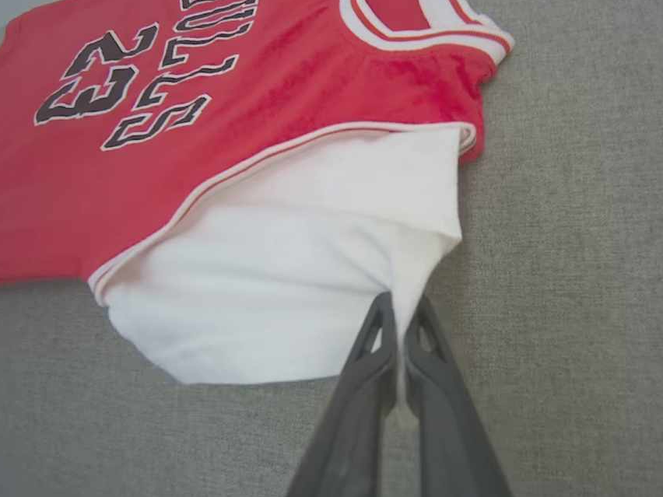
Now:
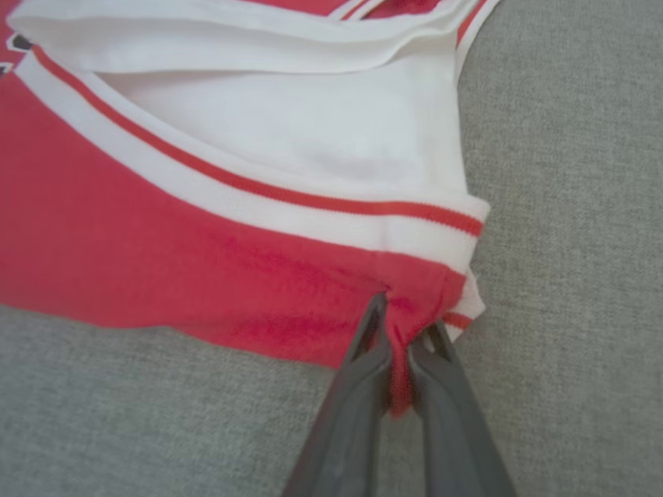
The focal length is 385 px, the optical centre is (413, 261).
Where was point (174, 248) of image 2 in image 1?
[300, 85]
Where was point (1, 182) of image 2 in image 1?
[195, 85]
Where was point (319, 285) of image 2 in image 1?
[383, 77]
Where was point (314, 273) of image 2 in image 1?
[379, 72]
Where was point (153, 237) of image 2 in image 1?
[287, 83]
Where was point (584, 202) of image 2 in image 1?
[535, 2]
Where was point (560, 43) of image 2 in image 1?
out of view
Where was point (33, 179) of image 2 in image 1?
[213, 79]
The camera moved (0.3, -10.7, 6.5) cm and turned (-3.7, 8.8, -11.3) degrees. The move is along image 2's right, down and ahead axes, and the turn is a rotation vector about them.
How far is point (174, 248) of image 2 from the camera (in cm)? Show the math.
In image 1: (300, 85)
Lens distortion: small
Corrected for the turn = (300, 85) rotated by (3.7, -8.8, 11.3) degrees = (271, 17)
Parallax in y = 17 − 248 = -231 px
Pixels from centre = 17 − 261 = -244 px
Depth = (focal length × move down − pixels from centre × move ahead) ÷ parallax = (385 × (-10.7) − (-244) × 6.5) ÷ (-231) = (-4119.5 − (-1586)) ÷ (-231) = -2533.5 ÷ (-231) = 11.0 cm
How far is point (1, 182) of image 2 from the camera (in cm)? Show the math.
In image 1: (195, 85)
Lens distortion: too large to triangulate
Estimated depth ≈ 11.3 cm
